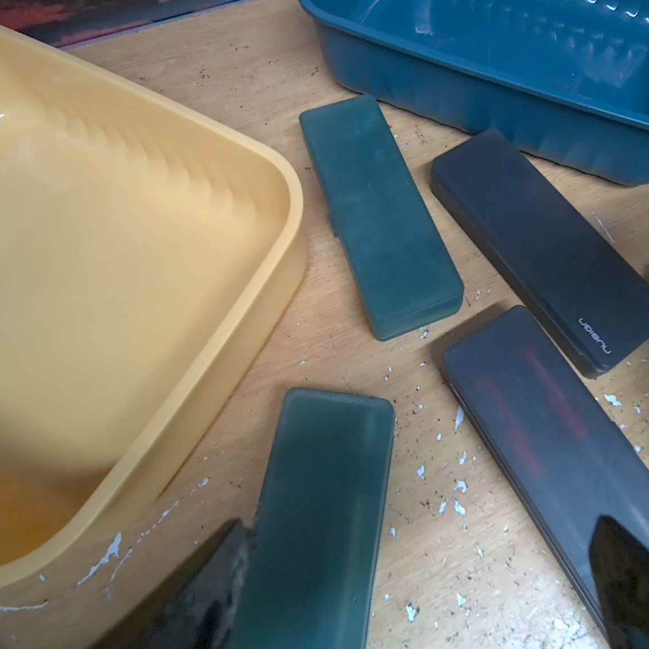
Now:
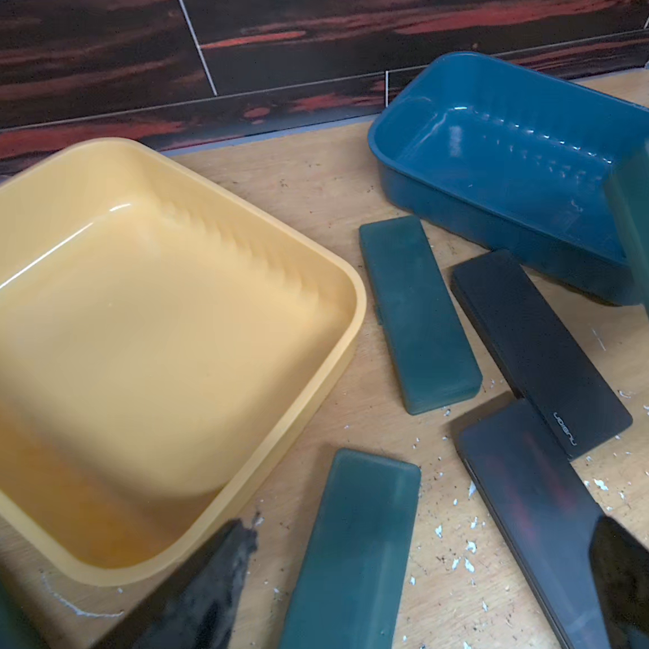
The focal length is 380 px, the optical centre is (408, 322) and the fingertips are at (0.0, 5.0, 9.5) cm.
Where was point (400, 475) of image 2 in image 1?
[369, 413]
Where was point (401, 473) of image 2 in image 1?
[370, 410]
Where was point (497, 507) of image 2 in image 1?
[492, 437]
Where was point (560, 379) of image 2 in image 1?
[578, 279]
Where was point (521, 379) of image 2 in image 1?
[531, 283]
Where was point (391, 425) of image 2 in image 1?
[357, 355]
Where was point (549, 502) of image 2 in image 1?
[555, 426]
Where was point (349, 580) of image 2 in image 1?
[314, 542]
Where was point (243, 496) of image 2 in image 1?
[166, 458]
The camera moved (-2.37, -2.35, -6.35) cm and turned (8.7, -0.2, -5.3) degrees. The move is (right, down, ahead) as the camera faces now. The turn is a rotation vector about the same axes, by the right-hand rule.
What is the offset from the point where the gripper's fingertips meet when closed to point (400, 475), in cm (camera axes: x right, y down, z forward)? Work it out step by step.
Same point in image 1: (369, 413)
Lens distortion: small
With the camera's turn undone = (369, 413) rotated by (-8.7, 0.2, 5.3) degrees = (357, 472)
Shift in x = 357 - 400 = -43 px
Pixels from centre = 357 - 408 = -51 px
Depth = (focal length · move right - pixels from centre · move ahead) / shift = (380 · (-2.37) - (-51) · (-6.35)) / (-43) = (-900.6 - 323.85) / (-43) = -1224.45 / (-43) = 28.5 cm
Right of the camera ≈ -0.6 cm
Down from the camera ≈ 10.7 cm
From the fingertips = (right, down, depth) - fingertips = (-0.6, 10.7, 28.5) - (0.0, 5.0, 9.5) = (-0.6, 5.7, 19.0) cm
Would closing now pinch that exact spot? no
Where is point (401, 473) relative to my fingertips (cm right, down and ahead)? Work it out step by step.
Same point in image 1: (370, 410)
Lens distortion: small
With the camera's turn undone = (370, 410) rotated by (-8.7, 0.2, 5.3) degrees = (358, 469)
Shift in x = 358 - 401 = -43 px
Pixels from centre = 358 - 408 = -50 px
Depth = (focal length · move right - pixels from centre · move ahead) / shift = (380 · (-2.37) - (-50) · (-6.35)) / (-43) = (-900.6 - 317.5) / (-43) = -1218.1 / (-43) = 28.3 cm
Right of the camera ≈ -0.5 cm
Down from the camera ≈ 10.5 cm
From the fingertips = (right, down, depth) - fingertips = (-0.5, 10.5, 28.3) - (0.0, 5.0, 9.5) = (-0.5, 5.5, 18.8) cm
Would closing now pinch that exact spot? no
